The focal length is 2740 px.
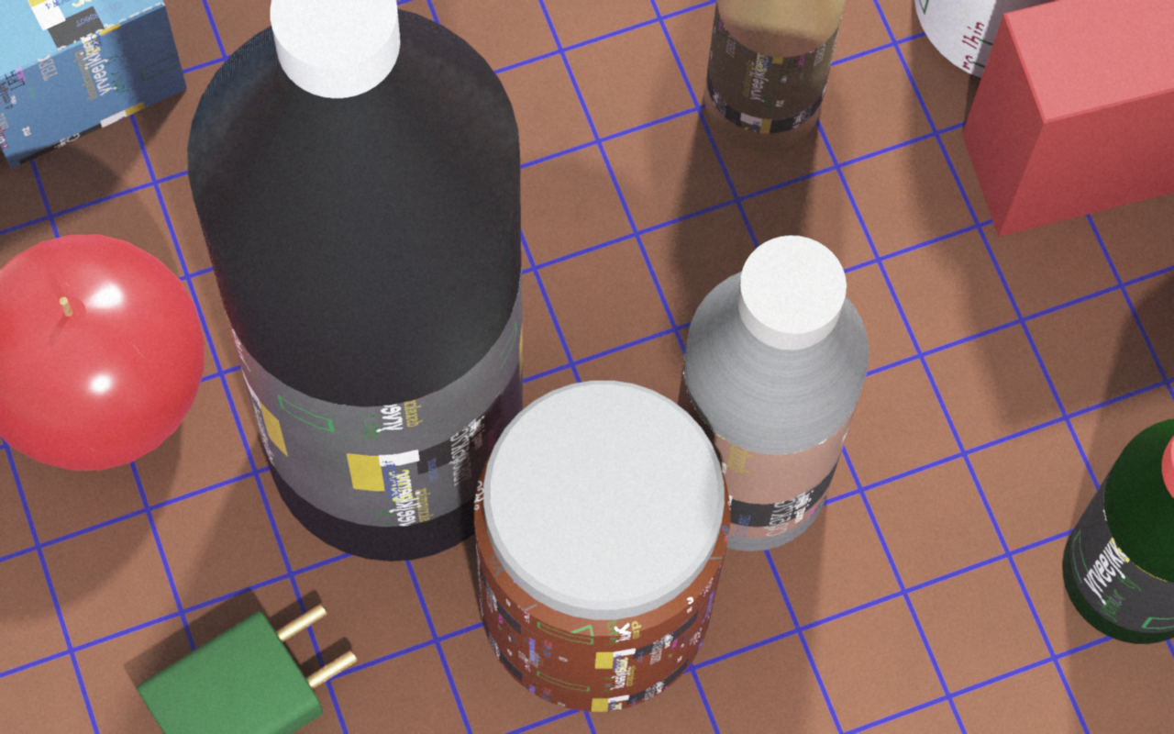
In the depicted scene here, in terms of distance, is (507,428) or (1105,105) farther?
(1105,105)

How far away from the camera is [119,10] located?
3.033 feet

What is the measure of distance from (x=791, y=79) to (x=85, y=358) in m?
0.255

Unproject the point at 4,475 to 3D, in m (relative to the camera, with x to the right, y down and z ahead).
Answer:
(-0.199, 0.037, 0.934)

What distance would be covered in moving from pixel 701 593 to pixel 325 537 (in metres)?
0.159

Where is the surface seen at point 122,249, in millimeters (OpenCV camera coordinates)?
(-153, -39, 899)

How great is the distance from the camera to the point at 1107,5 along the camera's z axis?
0.899 metres

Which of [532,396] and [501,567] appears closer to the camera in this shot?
[501,567]

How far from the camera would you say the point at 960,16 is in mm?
959

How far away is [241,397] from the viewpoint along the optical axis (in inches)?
37.22

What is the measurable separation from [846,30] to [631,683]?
0.884ft

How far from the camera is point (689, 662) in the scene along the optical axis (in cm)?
90.3

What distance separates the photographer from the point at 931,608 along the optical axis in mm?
923

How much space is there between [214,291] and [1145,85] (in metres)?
0.326

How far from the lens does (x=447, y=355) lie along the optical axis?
762 mm

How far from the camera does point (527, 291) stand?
96.1cm
